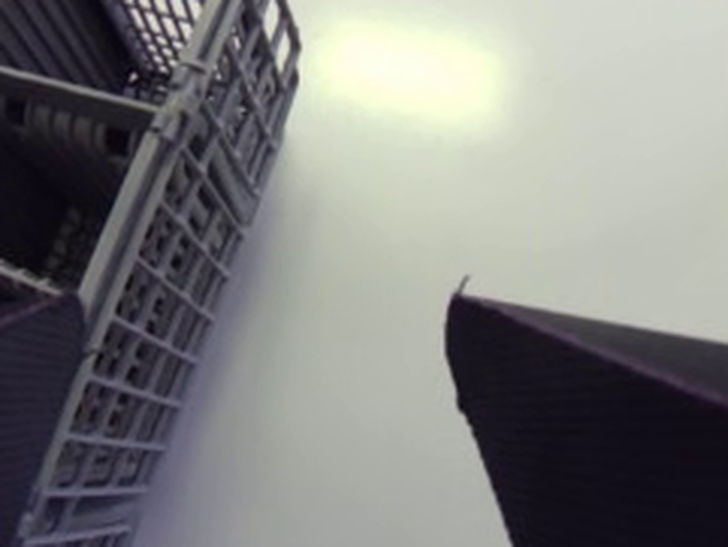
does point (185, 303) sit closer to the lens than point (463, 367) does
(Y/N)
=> N
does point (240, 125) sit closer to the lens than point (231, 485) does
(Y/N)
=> Y
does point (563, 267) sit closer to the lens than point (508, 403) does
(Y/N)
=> N
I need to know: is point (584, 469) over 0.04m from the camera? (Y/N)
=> Y
